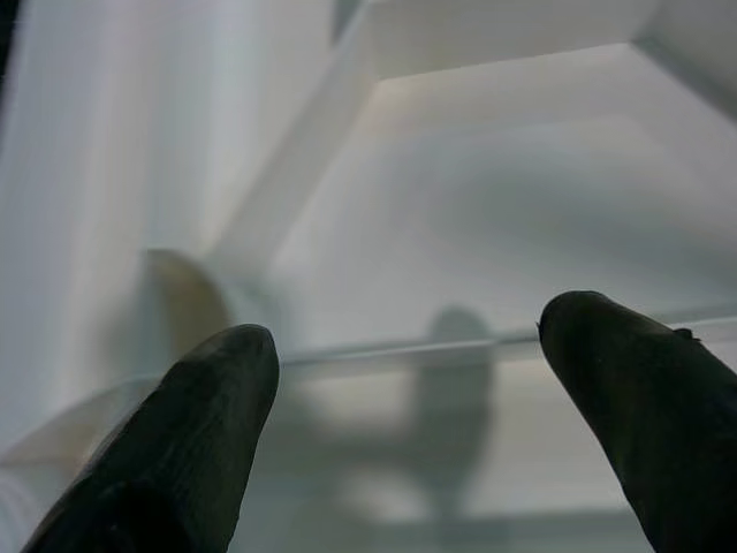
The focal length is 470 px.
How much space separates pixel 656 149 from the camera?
17.8 centimetres

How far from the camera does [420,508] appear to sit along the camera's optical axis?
0.142m

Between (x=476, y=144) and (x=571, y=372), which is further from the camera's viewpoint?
(x=476, y=144)

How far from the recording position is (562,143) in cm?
18.2

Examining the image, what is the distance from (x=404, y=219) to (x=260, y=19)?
11.2 cm

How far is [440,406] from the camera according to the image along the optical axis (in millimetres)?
151

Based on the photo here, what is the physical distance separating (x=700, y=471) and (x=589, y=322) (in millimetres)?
33

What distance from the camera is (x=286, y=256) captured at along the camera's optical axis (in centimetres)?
17.5

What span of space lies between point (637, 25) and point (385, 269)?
144 mm

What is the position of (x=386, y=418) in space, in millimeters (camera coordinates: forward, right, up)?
(150, 4, -46)

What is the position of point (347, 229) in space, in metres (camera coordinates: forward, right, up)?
(0.175, -0.010, 0.017)

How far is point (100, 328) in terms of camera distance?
0.174 metres

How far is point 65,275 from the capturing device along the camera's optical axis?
186mm

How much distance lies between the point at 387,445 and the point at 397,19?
15.9 centimetres

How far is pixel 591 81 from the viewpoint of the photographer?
7.49 inches

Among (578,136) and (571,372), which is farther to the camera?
(578,136)

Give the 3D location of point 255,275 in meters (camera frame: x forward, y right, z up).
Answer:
(0.174, -0.044, 0.000)

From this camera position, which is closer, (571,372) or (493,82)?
(571,372)

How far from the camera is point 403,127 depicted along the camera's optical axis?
0.190 metres

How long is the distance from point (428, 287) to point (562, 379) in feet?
0.244

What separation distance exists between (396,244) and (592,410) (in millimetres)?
98
